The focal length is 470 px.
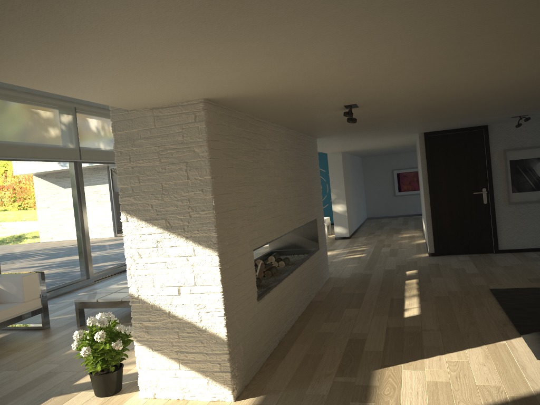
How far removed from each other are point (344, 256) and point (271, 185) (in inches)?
173

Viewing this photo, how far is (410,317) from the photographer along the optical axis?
441cm

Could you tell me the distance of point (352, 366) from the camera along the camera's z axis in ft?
11.1

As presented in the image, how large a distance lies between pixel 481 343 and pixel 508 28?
97.5 inches

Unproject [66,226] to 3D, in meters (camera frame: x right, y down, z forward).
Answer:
(-3.24, 0.48, 7.44)

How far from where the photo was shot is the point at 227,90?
9.15 ft

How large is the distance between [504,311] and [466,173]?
10.9 feet

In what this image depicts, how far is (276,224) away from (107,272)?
5.23 metres

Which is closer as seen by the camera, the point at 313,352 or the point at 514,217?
the point at 313,352

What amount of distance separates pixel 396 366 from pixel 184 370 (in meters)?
1.48

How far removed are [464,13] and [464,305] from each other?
11.5 feet

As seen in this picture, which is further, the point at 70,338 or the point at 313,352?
the point at 70,338

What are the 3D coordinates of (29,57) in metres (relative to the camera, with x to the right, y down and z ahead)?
(-0.94, -0.54, 1.83)

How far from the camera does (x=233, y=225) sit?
3254 millimetres

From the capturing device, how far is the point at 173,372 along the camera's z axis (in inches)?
123

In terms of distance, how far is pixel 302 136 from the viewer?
221 inches

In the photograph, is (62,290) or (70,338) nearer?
(70,338)

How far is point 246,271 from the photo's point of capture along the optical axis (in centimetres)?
342

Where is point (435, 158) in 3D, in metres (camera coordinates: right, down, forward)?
(2.59, -0.59, 7.32)

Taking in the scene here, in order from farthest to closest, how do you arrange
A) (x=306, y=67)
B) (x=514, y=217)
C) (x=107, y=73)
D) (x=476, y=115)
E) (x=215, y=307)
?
(x=514, y=217)
(x=476, y=115)
(x=215, y=307)
(x=306, y=67)
(x=107, y=73)

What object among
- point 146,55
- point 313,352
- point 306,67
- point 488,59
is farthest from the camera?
point 313,352

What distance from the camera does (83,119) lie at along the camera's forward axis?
795 centimetres

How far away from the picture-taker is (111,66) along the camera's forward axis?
2052mm
